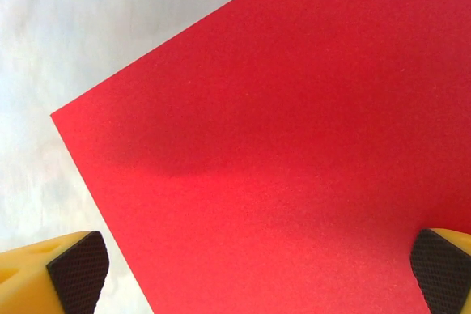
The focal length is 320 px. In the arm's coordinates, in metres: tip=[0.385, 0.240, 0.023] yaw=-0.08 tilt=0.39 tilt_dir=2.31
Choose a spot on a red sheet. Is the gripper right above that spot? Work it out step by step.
Red sheet: pixel (267, 162)
Where the gripper would land: (271, 225)
Gap right in the picture: about -0.002 m
Gap up in the picture: about 0.022 m
Picture right, in the arm's axes = (cos(yaw), sin(yaw)) = (cos(-0.08), sin(-0.08)) = (0.997, -0.080)
Picture up, in the arm's axes = (-sin(yaw), cos(yaw)) = (0.080, 0.997)
Move = gap right * picture right + gap up * picture up = -0.002 * (0.997, -0.080) + 0.022 * (0.080, 0.997) = (0.000, 0.022) m
Goal = tip + move = (0.385, 0.240) + (0.000, 0.022) = (0.385, 0.262) m
Length of the move = sqrt(0.000^2 + 0.022^2) = 0.022 m
Lined up (within 0.02 m)? 0.022 >= 0.02, so no
